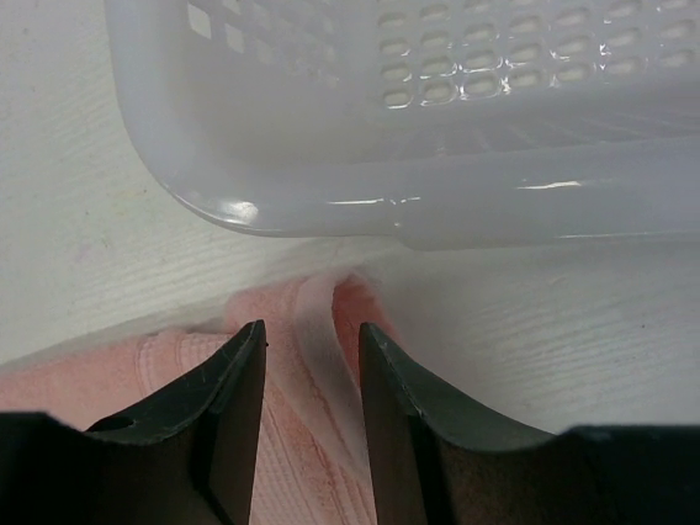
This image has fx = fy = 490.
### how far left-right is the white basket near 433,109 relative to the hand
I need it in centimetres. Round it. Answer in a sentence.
The left/right gap between the gripper fingers and the white basket near 433,109 measures 5 cm to the right.

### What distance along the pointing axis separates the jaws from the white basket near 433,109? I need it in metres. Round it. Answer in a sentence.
Moving straight along its axis, the tool tip reaches the level of the white basket near 433,109 after 0.09 m.

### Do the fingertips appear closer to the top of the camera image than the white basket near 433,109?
No.

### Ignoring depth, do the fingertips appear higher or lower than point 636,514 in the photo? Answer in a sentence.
In the photo, the fingertips appear higher than point 636,514.

